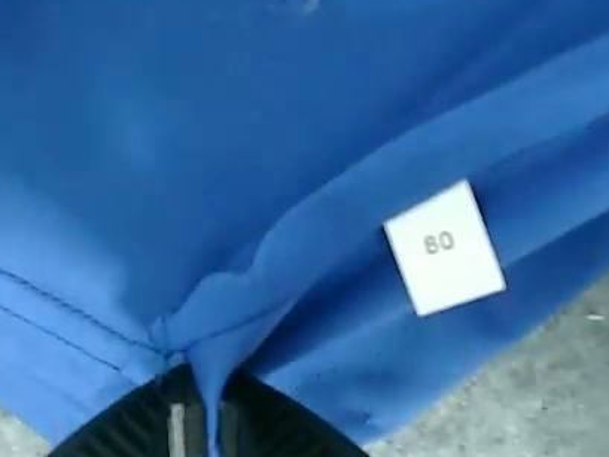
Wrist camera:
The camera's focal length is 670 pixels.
Prompt: What distance is the point at <402, 371> from the camera at? Round it.
Response: 6 inches

Prompt: what is distance of the point at <3, 15> to the camera
Round it.
Response: 5 inches

Prompt: Depth estimate for the point at <115, 26>, please. Round it.
Response: 5 inches

Prompt: Tell me the distance from the viewpoint to the point at <380, 451>. Round it.
Response: 7 inches

Prompt: The point at <210, 52> is how far from the camera? Round it.
Response: 5 inches

